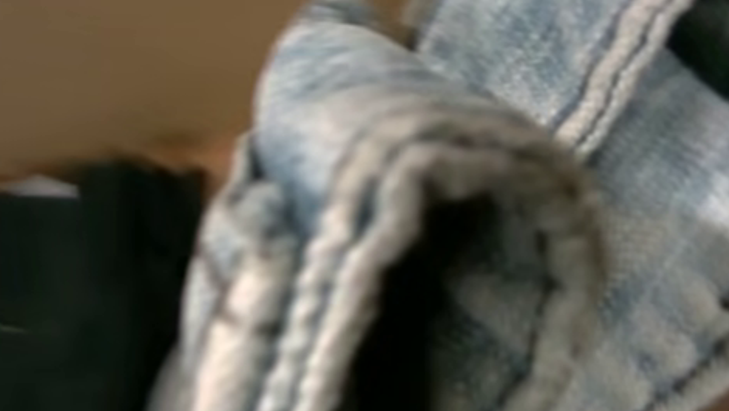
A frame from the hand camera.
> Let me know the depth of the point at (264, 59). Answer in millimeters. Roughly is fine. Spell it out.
two hundred eighty-five millimetres
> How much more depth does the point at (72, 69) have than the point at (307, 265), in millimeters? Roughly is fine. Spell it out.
two hundred thirty-one millimetres
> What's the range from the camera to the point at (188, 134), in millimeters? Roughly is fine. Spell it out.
three hundred sixty millimetres
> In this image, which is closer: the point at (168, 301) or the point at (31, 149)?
the point at (168, 301)
